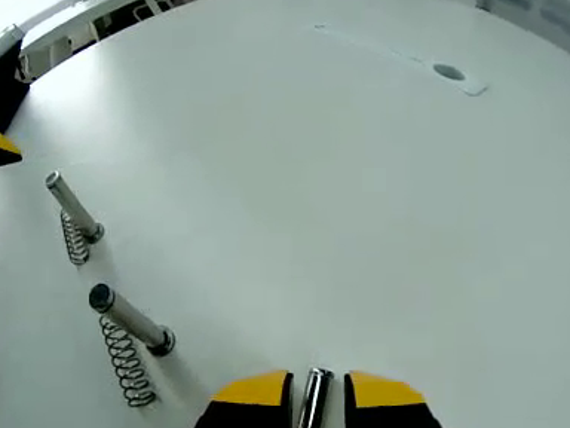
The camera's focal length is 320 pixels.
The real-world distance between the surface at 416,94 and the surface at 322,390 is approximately twenty-eight centimetres.
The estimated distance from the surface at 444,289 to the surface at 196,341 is fourteen centimetres.
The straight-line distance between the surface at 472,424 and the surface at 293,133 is twenty-three centimetres.
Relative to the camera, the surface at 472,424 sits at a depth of ten centimetres.
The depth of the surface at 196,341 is fifteen centimetres.
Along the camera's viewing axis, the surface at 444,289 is fifteen centimetres out.
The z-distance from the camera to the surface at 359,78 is thirty centimetres.
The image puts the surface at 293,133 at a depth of twenty-four centimetres.
